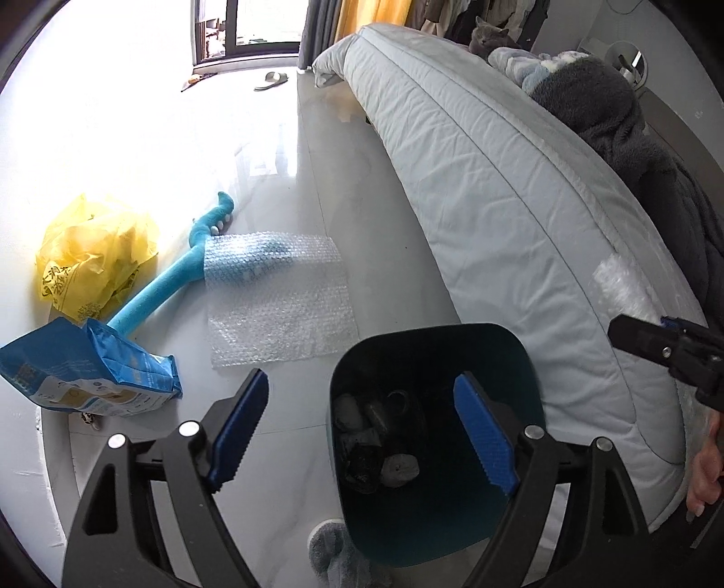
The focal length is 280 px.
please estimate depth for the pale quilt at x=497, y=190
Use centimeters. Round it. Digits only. 29
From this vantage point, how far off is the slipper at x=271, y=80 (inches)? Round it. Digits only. 43
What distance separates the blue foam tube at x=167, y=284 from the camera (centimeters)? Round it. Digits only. 47
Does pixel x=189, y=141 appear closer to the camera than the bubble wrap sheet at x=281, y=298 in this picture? no
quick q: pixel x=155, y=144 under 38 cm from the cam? no
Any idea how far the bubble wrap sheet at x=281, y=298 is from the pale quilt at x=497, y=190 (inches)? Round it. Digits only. 17
